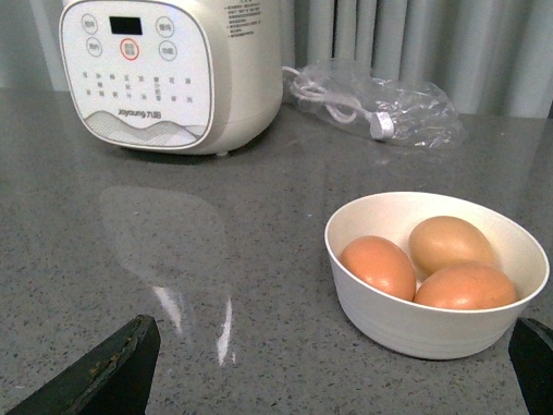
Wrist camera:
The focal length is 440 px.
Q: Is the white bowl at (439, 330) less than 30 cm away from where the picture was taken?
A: yes
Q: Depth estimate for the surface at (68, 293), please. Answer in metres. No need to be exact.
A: I'd say 0.27 m.
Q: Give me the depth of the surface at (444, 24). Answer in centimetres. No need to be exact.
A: The camera is 60 cm from the surface at (444, 24).
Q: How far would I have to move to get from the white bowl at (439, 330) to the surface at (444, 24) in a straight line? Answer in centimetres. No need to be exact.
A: They're about 53 cm apart.
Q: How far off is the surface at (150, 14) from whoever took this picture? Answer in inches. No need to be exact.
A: Roughly 15 in from the viewpoint.
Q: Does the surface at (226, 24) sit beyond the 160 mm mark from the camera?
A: yes
